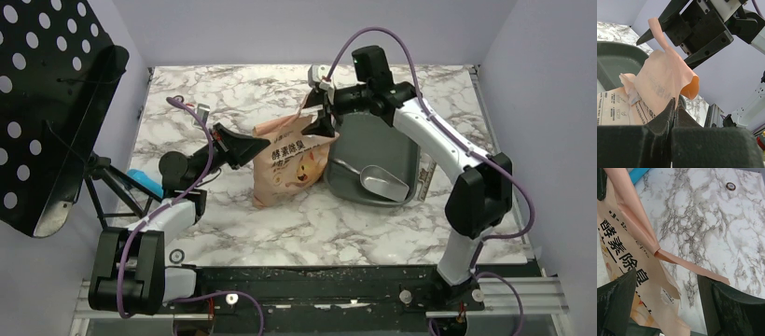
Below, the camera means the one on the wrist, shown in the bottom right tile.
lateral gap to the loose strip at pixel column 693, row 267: 2.4 cm right
